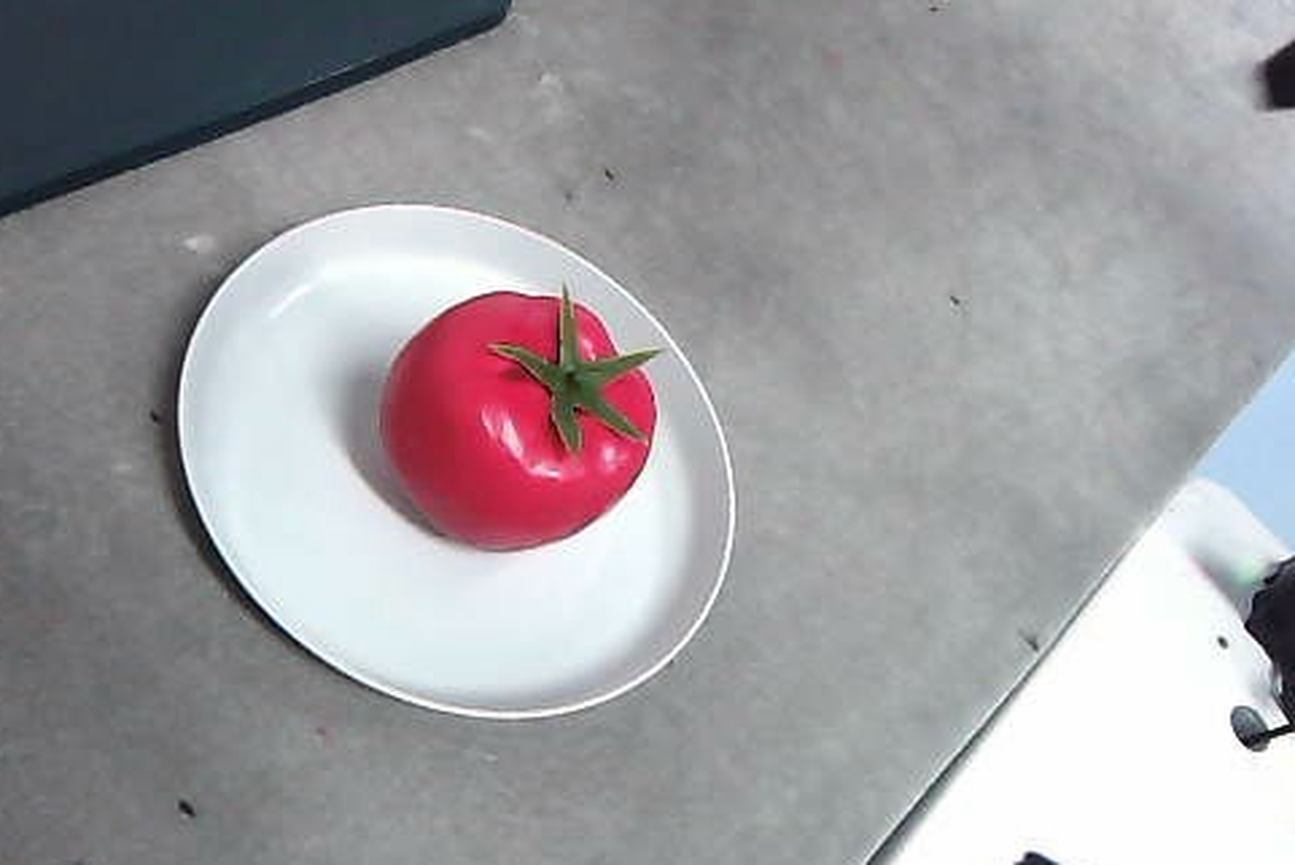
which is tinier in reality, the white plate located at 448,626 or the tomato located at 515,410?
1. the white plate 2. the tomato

2. the tomato

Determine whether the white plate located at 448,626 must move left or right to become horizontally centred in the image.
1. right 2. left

1. right

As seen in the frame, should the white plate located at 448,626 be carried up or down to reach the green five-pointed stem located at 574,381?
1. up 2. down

1. up

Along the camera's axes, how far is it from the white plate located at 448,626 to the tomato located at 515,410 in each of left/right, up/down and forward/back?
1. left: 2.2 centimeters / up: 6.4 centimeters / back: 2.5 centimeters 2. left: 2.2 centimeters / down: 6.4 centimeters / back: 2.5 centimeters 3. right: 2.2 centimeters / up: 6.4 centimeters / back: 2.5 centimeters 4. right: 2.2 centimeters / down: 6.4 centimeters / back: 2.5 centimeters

3. right: 2.2 centimeters / up: 6.4 centimeters / back: 2.5 centimeters

